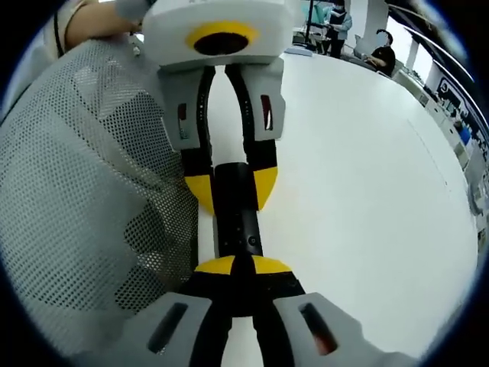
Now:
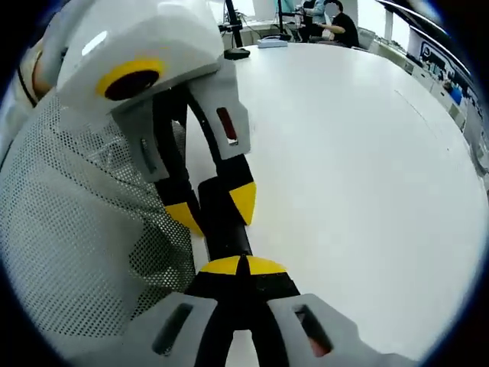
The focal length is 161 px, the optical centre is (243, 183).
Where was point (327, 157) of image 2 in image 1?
[338, 165]
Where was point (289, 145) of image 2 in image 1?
[305, 147]
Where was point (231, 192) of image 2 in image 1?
[255, 172]
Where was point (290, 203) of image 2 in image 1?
[301, 199]
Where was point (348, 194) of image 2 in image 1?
[353, 201]
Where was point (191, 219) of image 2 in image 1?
[208, 193]
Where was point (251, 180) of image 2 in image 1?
[275, 165]
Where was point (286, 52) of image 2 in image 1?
[310, 61]
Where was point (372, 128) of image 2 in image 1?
[380, 148]
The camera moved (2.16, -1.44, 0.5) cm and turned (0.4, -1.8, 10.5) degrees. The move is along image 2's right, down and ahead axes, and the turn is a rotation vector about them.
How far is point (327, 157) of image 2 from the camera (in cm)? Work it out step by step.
Match in image 1: (338, 165)
Lens distortion: too large to triangulate
Depth ≈ 17.6 cm
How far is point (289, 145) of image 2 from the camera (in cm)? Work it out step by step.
Match in image 1: (305, 147)
Lens distortion: too large to triangulate
Depth ≈ 19.3 cm
